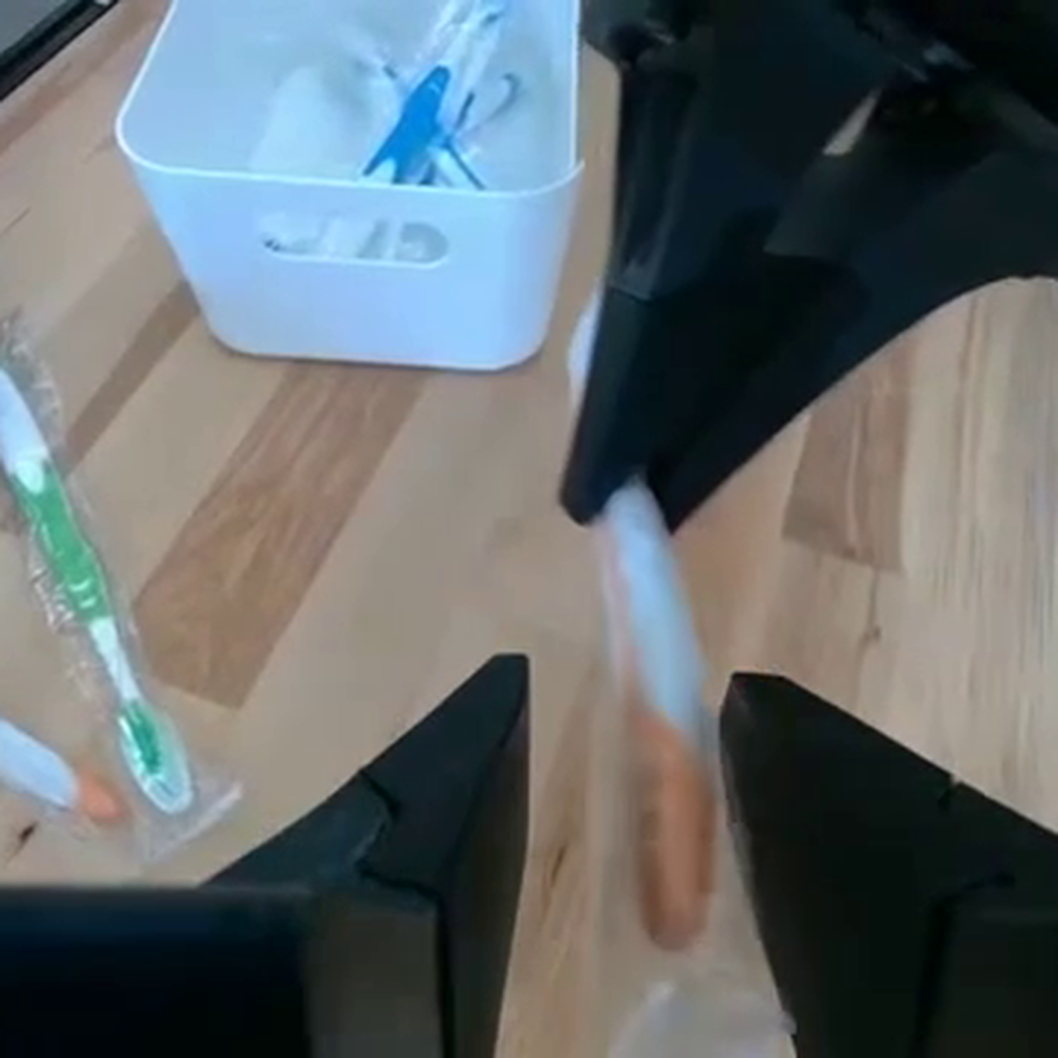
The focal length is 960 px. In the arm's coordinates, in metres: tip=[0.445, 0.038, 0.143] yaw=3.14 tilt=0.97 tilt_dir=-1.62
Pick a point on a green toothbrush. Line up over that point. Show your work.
Green toothbrush: pixel (66, 574)
Going straight down, the gripper lands at: (536, 965)
Gap right in the image ≈ -0.140 m
Gap up in the image ≈ 0.105 m
Image right, in the arm's axes = (cos(yaw), sin(yaw)) = (cos(3.14), sin(3.14)) = (-1.000, 0.002)
Image up, in the arm's axes = (-sin(yaw), cos(yaw)) = (-0.002, -1.000)
Move = gap right × image right + gap up × image up = -0.140 × (-1.000, 0.002) + 0.105 × (-0.002, -1.000) = (0.140, -0.105) m
Target = tip + move = (0.445, 0.038) + (0.140, -0.105) = (0.585, -0.067) m
Length of the move = √(0.140² + (-0.105)²) = 0.175 m
Lined up before moving (within 0.02 m)? 0.175 ≥ 0.02, so no
